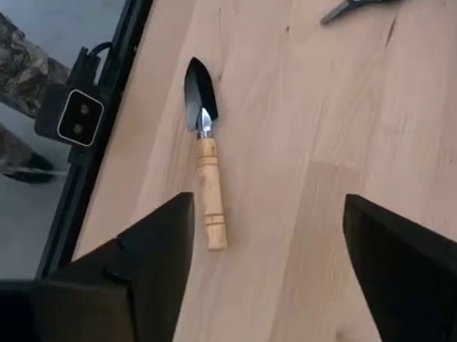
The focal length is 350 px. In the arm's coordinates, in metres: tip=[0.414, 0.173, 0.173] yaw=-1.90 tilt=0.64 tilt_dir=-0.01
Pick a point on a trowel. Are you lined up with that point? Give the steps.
Trowel: pixel (205, 157)
Going straight down, the gripper lands at: (306, 226)
Gap right in the picture ≈ -0.079 m
Gap up in the picture ≈ 0.057 m
Picture right, in the arm's axes = (cos(yaw), sin(yaw)) = (cos(-1.90), sin(-1.90)) = (-0.323, -0.946)
Picture up, in the arm's axes = (-sin(yaw), cos(yaw)) = (0.946, -0.323)
Move = gap right × picture right + gap up × picture up = -0.079 × (-0.323, -0.946) + 0.057 × (0.946, -0.323) = (0.079, 0.056) m
Target = tip + move = (0.414, 0.173) + (0.079, 0.056) = (0.493, 0.229) m
Distance to move = √(0.079² + 0.056²) = 0.097 m
Lined up (within 0.02 m)? 0.097 ≥ 0.02, so no
